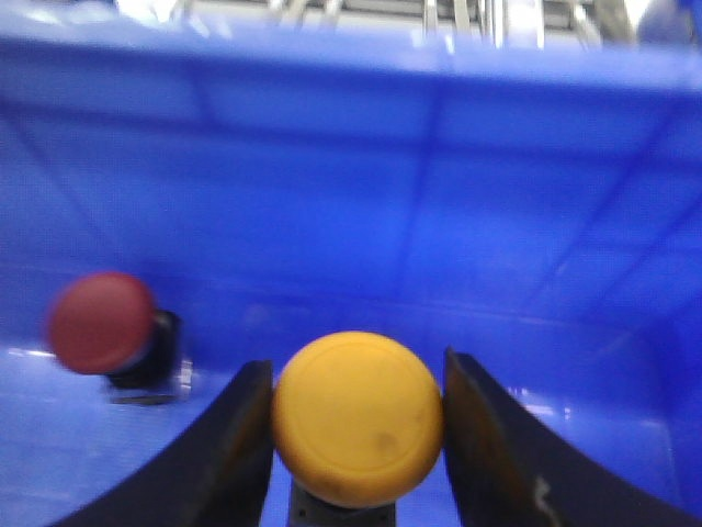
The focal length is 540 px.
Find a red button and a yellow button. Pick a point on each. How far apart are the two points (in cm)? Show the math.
Red button: at (101, 321), depth ≈ 18.8 cm
Yellow button: at (359, 422), depth ≈ 9.8 cm
Gap in the image plane ≈ 8.9 cm
Depth gap = 18.8 - 9.8 = 9.0 cm
Distance = √(gap in the image plane² + depth gap²) = √(8.9² + 9.0²) = 12.7 cm
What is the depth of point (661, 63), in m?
0.142
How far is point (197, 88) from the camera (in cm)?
15.3
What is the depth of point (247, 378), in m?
0.103
